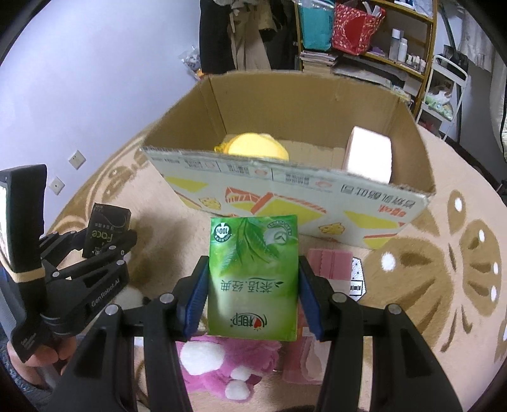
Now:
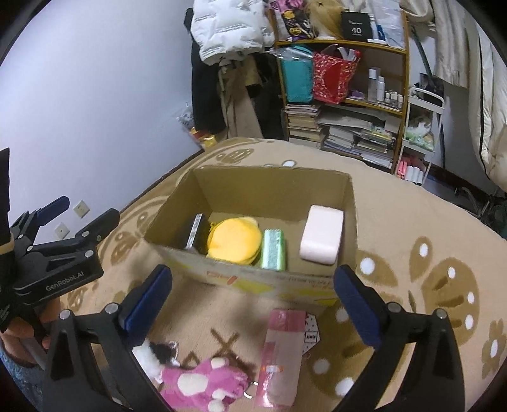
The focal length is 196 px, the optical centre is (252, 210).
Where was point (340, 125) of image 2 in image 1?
[357, 78]
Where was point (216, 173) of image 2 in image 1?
[239, 80]
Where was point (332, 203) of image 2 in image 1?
[377, 127]
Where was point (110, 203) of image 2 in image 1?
[108, 151]
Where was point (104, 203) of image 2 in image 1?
[103, 153]
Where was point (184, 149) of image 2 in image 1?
hidden
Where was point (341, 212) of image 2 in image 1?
[388, 139]
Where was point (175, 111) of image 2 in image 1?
[180, 53]
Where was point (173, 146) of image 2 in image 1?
[177, 90]
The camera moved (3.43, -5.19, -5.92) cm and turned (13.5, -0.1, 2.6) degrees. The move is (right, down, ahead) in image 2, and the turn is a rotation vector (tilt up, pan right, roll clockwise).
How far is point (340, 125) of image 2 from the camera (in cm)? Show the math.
In image 1: (357, 78)
Lens distortion: too large to triangulate
Estimated depth ≈ 93.9 cm
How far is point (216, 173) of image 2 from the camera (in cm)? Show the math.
In image 1: (239, 80)
Lens distortion: too large to triangulate
Estimated depth ≈ 29.7 cm
